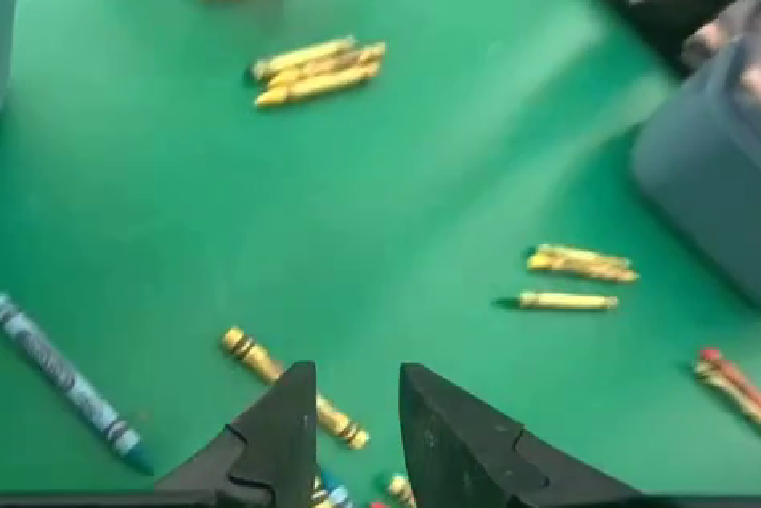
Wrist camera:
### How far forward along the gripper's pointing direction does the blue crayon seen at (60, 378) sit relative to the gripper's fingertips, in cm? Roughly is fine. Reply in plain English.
Looking down the gripper's axis, the fingertips are behind the blue crayon seen at (60, 378) by 8 centimetres.

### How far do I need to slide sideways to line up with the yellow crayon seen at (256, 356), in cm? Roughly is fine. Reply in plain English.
Lining my fingers up with the yellow crayon seen at (256, 356) takes a sideways move of 4 centimetres left.

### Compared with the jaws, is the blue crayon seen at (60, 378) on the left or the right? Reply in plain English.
With respect to the fingers, the blue crayon seen at (60, 378) is located on the left.

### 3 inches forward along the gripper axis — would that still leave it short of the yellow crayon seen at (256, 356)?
Yes

